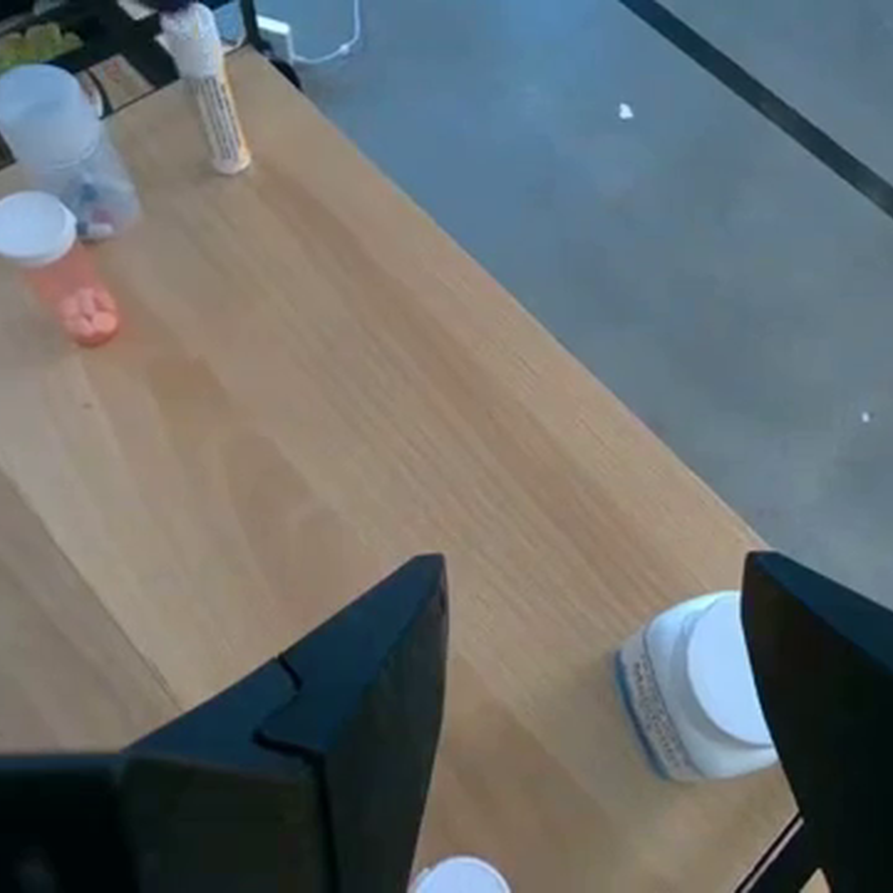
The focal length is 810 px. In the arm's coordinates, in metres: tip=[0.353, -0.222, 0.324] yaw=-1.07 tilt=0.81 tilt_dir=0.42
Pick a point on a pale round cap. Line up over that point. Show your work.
Pale round cap: at (28, 224)
Going straight down, the gripper lands at: (516, 737)
Error right in the image ≈ -0.168 m
Error up in the image ≈ 0.148 m
Image right, in the arm's axes = (cos(yaw), sin(yaw)) = (cos(-1.07), sin(-1.07)) = (0.480, -0.877)
Image up, in the arm's axes = (-sin(yaw), cos(yaw)) = (0.877, 0.480)
Move = error right · image right + error up · image up = -0.168 · (0.480, -0.877) + 0.148 · (0.877, 0.480) = (0.049, 0.218) m
New position = tip + move = (0.353, -0.222) + (0.049, 0.218) = (0.402, -0.004) m
Distance to move = √(0.049² + 0.218²) = 0.223 m
Lined up before the move (within 0.02 m)? 0.223 ≥ 0.02, so no
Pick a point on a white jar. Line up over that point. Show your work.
White jar: at (690, 690)
Going straight down, the gripper lands at: (516, 737)
Error right in the image ≈ 0.040 m
Error up in the image ≈ 0.003 m
Image right, in the arm's axes = (cos(yaw), sin(yaw)) = (cos(-1.07), sin(-1.07)) = (0.480, -0.877)
Image up, in the arm's axes = (-sin(yaw), cos(yaw)) = (0.877, 0.480)
Move = error right · image right + error up · image up = 0.040 · (0.480, -0.877) + 0.003 · (0.877, 0.480) = (0.022, -0.034) m
New position = tip + move = (0.353, -0.222) + (0.022, -0.034) = (0.375, -0.256) m
Distance to move = √(0.022² + (-0.034)²) = 0.040 m
Lined up before the move (within 0.02 m)? 0.040 ≥ 0.02, so no
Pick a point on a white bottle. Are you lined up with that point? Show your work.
White bottle: at (194, 40)
Going straight down, the gripper lands at: (516, 737)
Error right in the image ≈ -0.127 m
Error up in the image ≈ 0.230 m
Image right, in the arm's axes = (cos(yaw), sin(yaw)) = (cos(-1.07), sin(-1.07)) = (0.480, -0.877)
Image up, in the arm's axes = (-sin(yaw), cos(yaw)) = (0.877, 0.480)
Move = error right · image right + error up · image up = -0.127 · (0.480, -0.877) + 0.230 · (0.877, 0.480) = (0.141, 0.222) m
New position = tip + move = (0.353, -0.222) + (0.141, 0.222) = (0.494, 0.000) m
Distance to move = √(0.141² + 0.222²) = 0.263 m
Lined up (within 0.02 m)? 0.263 ≥ 0.02, so no
